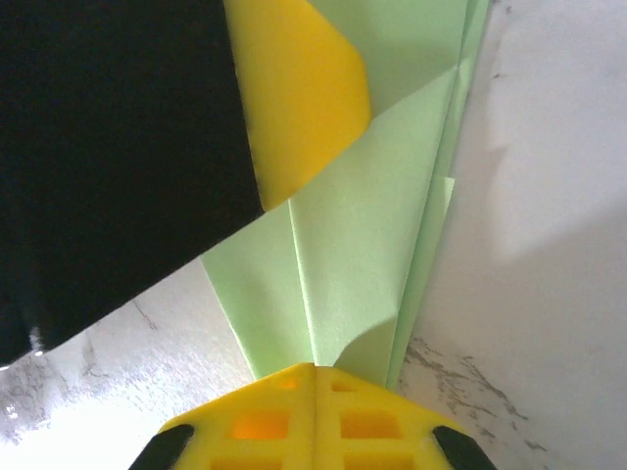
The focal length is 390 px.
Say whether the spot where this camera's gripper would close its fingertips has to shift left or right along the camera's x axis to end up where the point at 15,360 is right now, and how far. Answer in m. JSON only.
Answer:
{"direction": "left", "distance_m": 0.042}

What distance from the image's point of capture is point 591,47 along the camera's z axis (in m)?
0.06

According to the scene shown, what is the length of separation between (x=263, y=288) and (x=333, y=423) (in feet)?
0.15

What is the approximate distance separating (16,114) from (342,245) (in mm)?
63

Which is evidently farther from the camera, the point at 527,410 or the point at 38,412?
the point at 38,412

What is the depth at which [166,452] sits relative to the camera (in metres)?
0.06

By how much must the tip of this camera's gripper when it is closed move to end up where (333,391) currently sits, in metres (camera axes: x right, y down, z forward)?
(0.004, -0.005, -0.015)

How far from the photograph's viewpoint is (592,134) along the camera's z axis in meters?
0.06

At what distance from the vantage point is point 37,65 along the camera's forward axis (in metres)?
0.04

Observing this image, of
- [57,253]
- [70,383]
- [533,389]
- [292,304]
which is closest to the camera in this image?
[57,253]

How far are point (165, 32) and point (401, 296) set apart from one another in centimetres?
6.4

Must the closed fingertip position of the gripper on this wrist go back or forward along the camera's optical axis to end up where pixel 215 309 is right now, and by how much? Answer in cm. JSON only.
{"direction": "forward", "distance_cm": 2.0}

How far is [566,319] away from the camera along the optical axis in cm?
6.8

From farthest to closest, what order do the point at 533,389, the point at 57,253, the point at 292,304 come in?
the point at 292,304 → the point at 533,389 → the point at 57,253

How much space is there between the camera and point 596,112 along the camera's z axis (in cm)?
6.4

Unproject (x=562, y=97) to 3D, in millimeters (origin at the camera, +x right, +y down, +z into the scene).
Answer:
(43, -24, 66)

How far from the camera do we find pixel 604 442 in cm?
6.6

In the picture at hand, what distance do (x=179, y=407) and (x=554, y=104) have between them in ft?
0.42

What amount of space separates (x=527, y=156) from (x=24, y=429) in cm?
23.9

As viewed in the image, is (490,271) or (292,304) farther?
(292,304)

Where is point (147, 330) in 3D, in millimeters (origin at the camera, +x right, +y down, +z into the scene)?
(-56, 31, 131)

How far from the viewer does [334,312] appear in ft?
0.30

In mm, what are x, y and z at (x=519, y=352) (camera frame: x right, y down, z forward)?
(39, 21, 72)

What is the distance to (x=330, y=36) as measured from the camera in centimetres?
6.6

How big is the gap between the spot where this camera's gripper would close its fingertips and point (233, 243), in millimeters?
43
